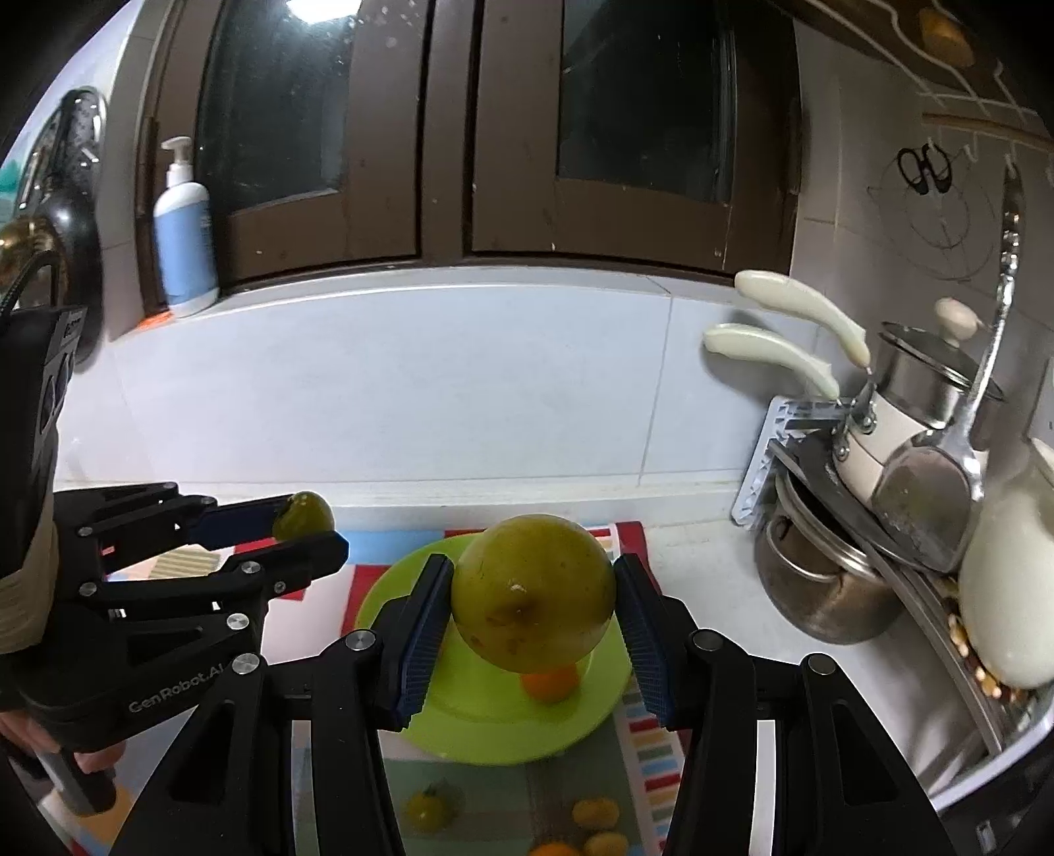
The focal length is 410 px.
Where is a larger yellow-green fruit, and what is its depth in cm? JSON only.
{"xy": [534, 593], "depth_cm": 9.3}
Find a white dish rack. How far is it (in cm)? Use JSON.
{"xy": [765, 461], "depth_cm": 37.1}
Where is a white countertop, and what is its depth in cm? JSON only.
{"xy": [712, 580], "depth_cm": 36.6}
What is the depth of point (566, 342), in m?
0.330
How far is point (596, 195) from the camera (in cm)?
32.0
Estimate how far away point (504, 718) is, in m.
0.241
